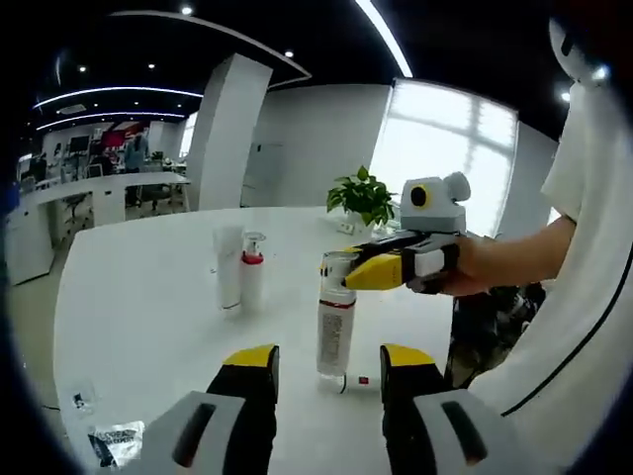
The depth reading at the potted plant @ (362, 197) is 1067 mm.
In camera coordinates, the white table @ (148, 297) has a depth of 320 mm.
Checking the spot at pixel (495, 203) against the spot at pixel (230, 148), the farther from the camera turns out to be the spot at pixel (230, 148).
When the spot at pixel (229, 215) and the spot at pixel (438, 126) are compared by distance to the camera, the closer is the spot at pixel (229, 215).
